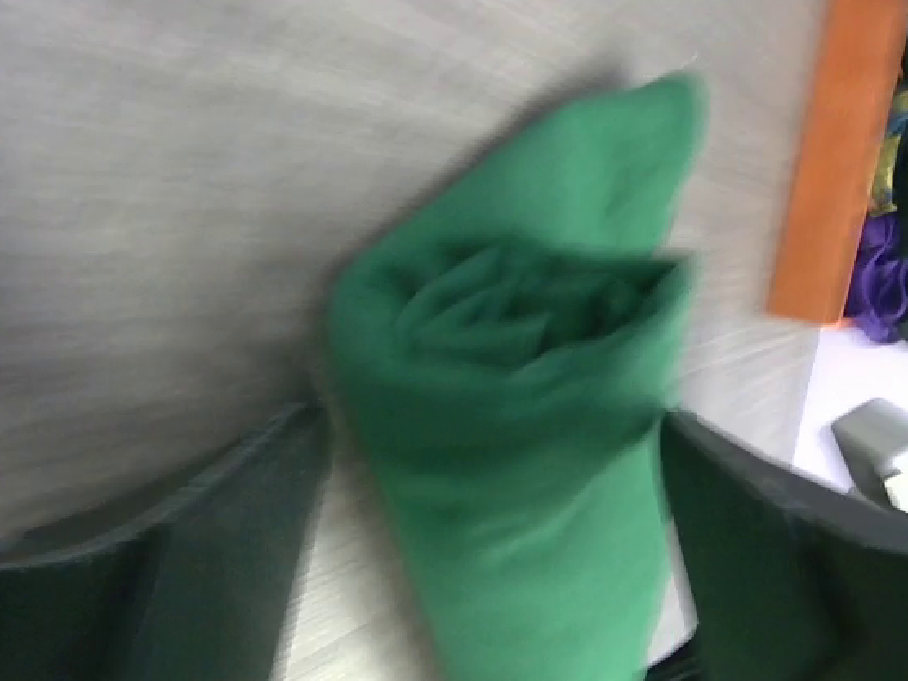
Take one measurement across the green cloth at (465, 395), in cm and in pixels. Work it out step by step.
True size ~ 7.4 cm
Edges: (337, 385), (660, 412)
Size in pixels = sqrt((660 - 337)**2 + (412 - 385)**2) = 324 px
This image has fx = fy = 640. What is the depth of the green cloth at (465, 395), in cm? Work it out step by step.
Distance = focal length * true size / size in pixels = 640 * 7.4 / 324 = 14.6 cm
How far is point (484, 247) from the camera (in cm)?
17.3
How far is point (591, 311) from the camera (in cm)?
15.6
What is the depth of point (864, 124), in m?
0.42
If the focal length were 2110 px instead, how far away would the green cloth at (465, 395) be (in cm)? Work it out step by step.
Distance = focal length * true size / size in pixels = 2110 * 7.4 / 324 = 48.2 cm
